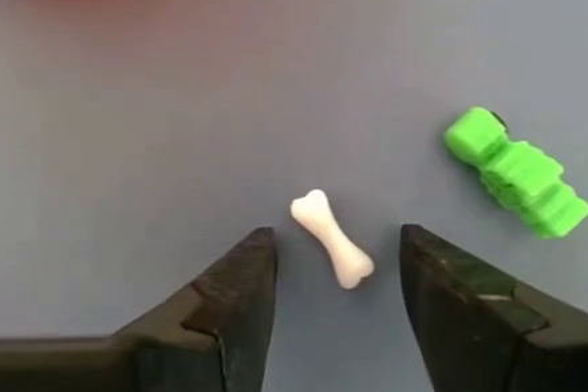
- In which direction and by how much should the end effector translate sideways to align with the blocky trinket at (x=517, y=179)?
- 0.038 m to the right, approximately.
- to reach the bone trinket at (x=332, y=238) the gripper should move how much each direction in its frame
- 0.001 m to the left, 0.005 m up and 0.003 m back in the gripper frame.
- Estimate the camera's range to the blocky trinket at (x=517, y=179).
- Depth: 0.094 m.
